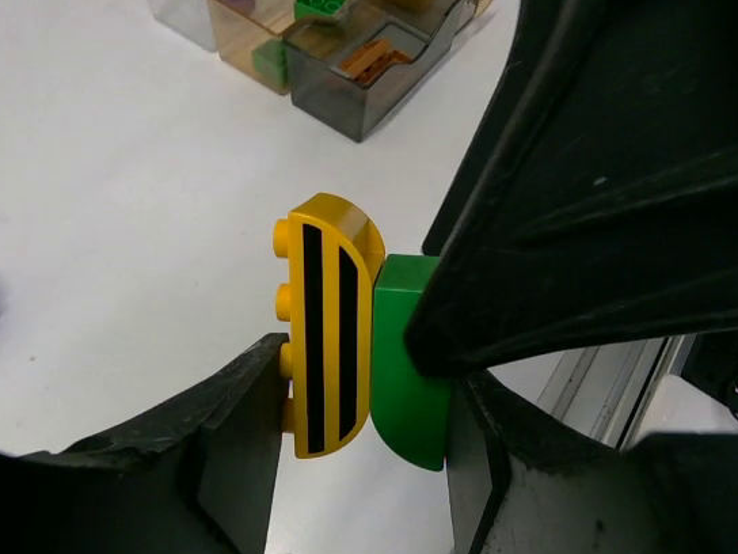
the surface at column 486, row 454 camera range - 8 cm
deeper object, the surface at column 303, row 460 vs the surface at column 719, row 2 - the surface at column 303, row 460
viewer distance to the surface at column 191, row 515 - 8 cm
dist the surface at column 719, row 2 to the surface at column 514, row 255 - 5 cm
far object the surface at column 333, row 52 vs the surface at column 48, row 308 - the surface at column 333, row 52
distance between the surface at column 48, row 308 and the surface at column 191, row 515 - 34 cm
